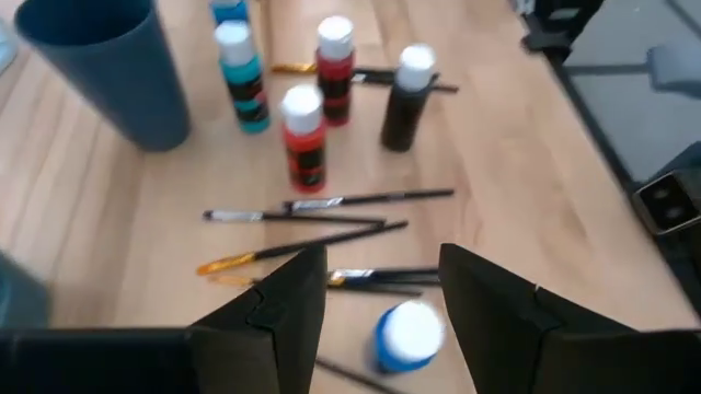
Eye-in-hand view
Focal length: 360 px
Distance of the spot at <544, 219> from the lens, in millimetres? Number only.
312
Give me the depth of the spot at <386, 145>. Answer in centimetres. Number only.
33.8
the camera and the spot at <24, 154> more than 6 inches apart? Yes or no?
yes
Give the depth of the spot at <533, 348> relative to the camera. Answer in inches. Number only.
2.4
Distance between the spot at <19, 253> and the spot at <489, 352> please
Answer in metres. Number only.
0.347
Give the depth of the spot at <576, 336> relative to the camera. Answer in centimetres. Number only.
5.3
